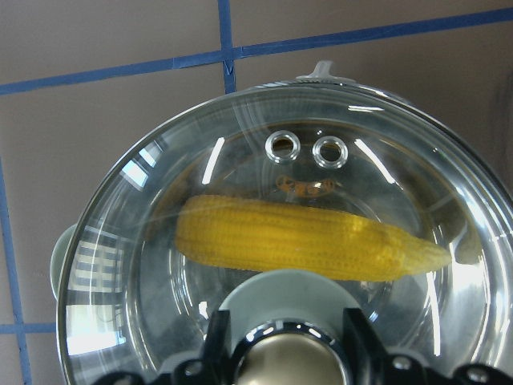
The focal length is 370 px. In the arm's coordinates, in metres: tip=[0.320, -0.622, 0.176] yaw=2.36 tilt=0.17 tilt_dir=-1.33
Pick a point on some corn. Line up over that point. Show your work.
Corn: pixel (223, 232)
Where the gripper would land: (286, 329)
Gap right in the image ≈ -0.046 m
Gap up in the image ≈ 0.033 m
Image right, in the arm's axes = (cos(yaw), sin(yaw)) = (cos(2.36), sin(2.36)) = (-0.710, 0.704)
Image up, in the arm's axes = (-sin(yaw), cos(yaw)) = (-0.704, -0.710)
Move = gap right · image right + gap up · image up = -0.046 · (-0.710, 0.704) + 0.033 · (-0.704, -0.710) = (0.009, -0.056) m
Goal = tip + move = (0.320, -0.622) + (0.009, -0.056) = (0.329, -0.678) m
Distance to move = √(0.009² + (-0.056)²) = 0.057 m
Lined up before moving (within 0.02 m)? 0.057 ≥ 0.02, so no
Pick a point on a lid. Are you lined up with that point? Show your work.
Lid: pixel (358, 144)
Where the gripper would land: (286, 329)
Gap right in the image ≈ 0.039 m
Gap up in the image ≈ 0.087 m
Image right, in the arm's axes = (cos(yaw), sin(yaw)) = (cos(2.36), sin(2.36)) = (-0.710, 0.704)
Image up, in the arm's axes = (-sin(yaw), cos(yaw)) = (-0.704, -0.710)
Move = gap right · image right + gap up · image up = 0.039 · (-0.710, 0.704) + 0.087 · (-0.704, -0.710) = (-0.089, -0.034) m
Goal = tip + move = (0.320, -0.622) + (-0.089, -0.034) = (0.231, -0.656) m
Distance to move = √((-0.089)² + (-0.034)²) = 0.095 m
Lined up (within 0.02 m)? 0.095 ≥ 0.02, so no
